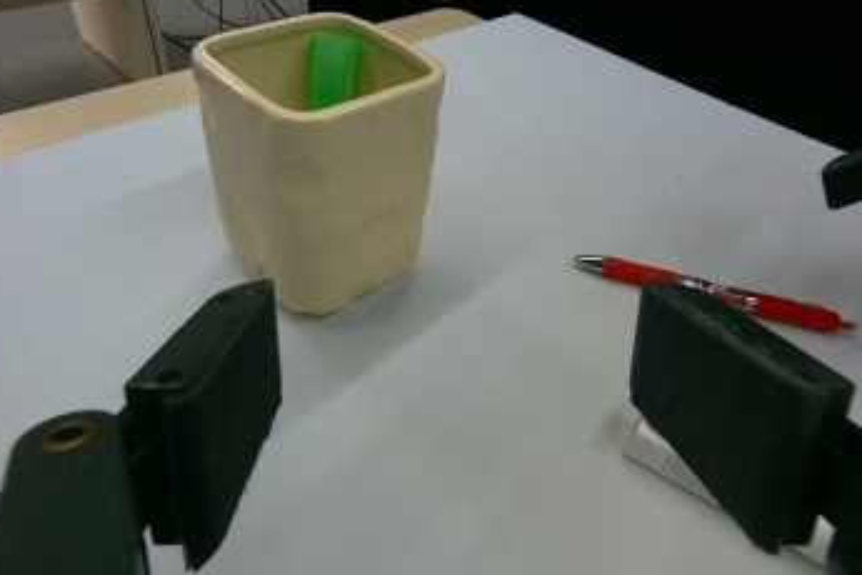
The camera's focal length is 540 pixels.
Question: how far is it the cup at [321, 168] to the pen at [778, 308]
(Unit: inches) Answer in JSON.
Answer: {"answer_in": 10}

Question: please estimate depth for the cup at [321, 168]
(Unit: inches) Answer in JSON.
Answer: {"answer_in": 8}

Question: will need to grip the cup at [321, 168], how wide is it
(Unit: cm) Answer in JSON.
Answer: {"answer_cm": 10}

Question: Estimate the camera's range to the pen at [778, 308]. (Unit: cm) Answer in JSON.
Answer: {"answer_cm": 29}

